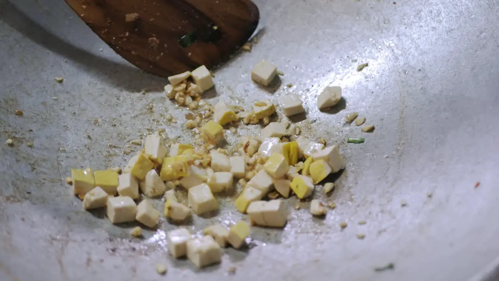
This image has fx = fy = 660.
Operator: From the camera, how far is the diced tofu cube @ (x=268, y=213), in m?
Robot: Looks like 0.295 metres.
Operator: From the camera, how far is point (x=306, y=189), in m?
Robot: Looks like 0.308 metres.
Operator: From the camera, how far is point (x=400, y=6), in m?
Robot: Looks like 0.357 metres.
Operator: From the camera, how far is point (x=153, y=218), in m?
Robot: Looks like 0.299 metres.
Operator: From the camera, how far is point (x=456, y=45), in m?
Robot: Looks like 0.324 metres.
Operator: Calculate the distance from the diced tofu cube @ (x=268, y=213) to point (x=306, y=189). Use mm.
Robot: Looks like 24 millimetres.
